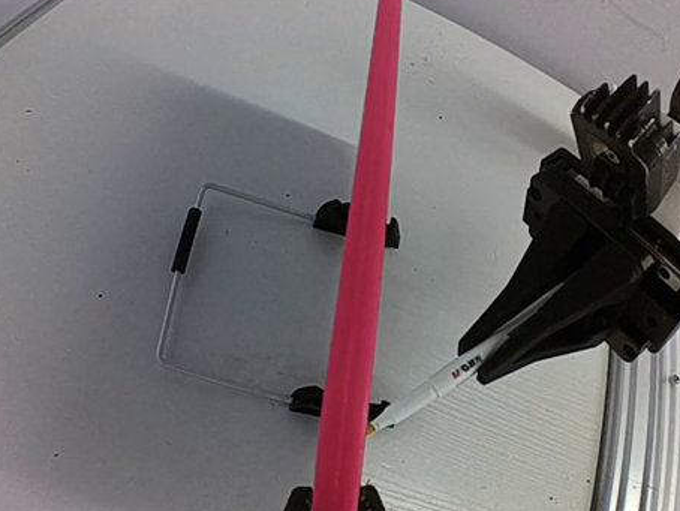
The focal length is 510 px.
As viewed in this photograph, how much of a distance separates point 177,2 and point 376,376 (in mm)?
487

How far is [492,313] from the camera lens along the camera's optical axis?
225 mm

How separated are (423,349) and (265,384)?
12.9cm

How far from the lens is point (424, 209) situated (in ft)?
1.561

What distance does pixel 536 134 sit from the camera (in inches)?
23.49

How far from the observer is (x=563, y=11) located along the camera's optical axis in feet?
2.083

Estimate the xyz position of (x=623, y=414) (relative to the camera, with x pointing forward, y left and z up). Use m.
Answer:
(0.413, -0.266, -0.150)

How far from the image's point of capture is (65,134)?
408 millimetres

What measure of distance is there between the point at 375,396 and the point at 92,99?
1.223ft

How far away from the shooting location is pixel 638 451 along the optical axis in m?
0.396

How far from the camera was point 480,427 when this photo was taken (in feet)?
1.243

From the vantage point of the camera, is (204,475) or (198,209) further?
(198,209)

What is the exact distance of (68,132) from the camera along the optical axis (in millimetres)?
410

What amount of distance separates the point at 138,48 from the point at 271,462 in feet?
1.414

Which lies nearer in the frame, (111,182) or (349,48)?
(111,182)

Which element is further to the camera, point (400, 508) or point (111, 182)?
point (111, 182)

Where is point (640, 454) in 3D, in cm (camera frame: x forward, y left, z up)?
(39.4, -27.9, -18.7)

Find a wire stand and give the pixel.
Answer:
(210,343)
